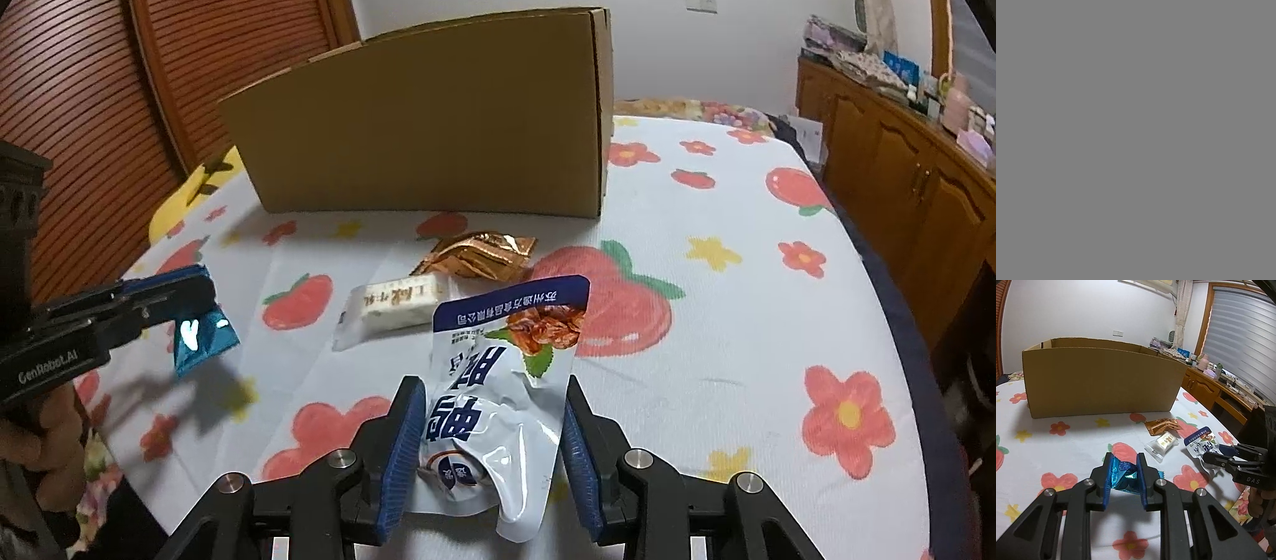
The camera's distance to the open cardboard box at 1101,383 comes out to 20.2 cm.
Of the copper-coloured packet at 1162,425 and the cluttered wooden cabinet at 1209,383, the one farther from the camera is the cluttered wooden cabinet.
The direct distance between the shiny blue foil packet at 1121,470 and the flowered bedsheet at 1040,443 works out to 13.1 cm.
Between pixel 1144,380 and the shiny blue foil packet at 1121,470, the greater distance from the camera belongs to pixel 1144,380.
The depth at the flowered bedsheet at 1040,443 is 15.2 cm.
